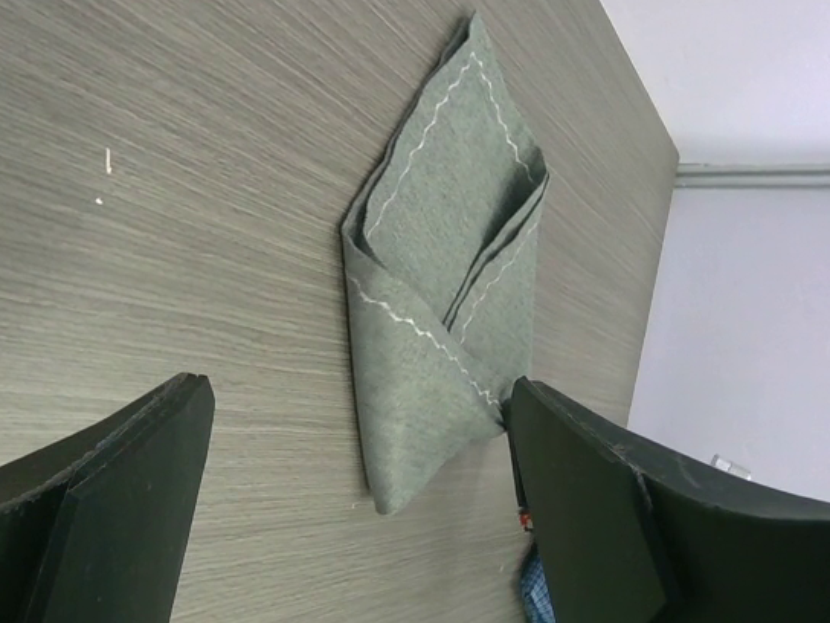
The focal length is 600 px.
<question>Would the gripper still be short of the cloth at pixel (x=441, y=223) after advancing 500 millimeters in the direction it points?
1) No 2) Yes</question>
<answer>1</answer>
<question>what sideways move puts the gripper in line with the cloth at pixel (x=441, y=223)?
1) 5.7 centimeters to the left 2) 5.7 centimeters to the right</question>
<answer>2</answer>
